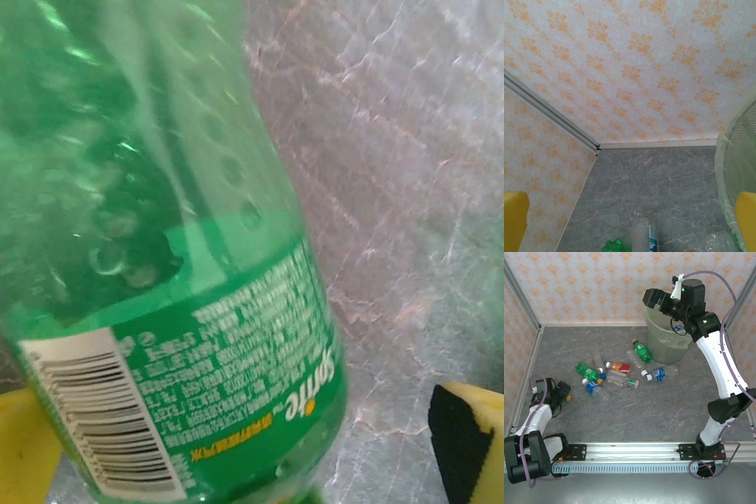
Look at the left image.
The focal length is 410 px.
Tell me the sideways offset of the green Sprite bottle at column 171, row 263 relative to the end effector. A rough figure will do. Close to 1 centimeter left.
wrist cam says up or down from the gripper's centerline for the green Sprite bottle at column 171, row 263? The answer is up.
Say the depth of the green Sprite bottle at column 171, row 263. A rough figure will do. Looks like 6 centimeters.
